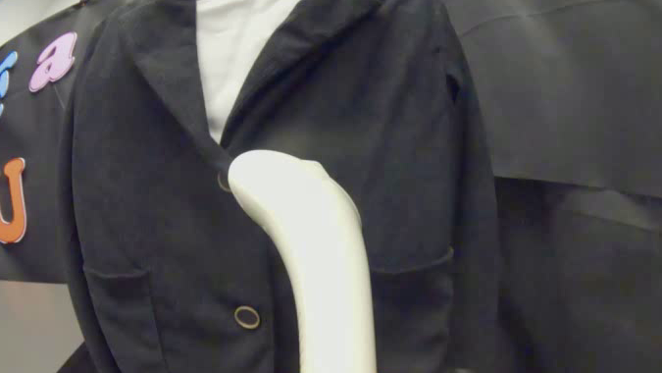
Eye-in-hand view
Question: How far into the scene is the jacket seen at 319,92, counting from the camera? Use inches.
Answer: 9.7 in

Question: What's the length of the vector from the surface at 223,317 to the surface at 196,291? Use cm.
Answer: 3.3 cm

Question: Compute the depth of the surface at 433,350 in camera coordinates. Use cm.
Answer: 24.2 cm

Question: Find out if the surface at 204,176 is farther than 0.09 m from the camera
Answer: Yes

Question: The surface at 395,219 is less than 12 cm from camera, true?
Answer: No

